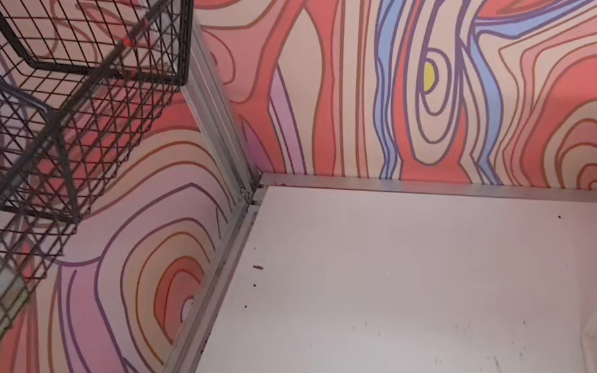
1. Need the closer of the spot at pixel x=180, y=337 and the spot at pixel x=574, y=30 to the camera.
the spot at pixel x=574, y=30
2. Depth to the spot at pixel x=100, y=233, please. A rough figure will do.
around 452 millimetres
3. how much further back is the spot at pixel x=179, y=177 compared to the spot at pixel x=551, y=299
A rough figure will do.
around 145 millimetres
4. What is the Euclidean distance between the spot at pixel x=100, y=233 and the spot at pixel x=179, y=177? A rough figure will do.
around 129 millimetres
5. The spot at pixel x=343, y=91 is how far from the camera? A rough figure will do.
around 548 millimetres
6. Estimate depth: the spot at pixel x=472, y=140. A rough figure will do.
around 535 millimetres
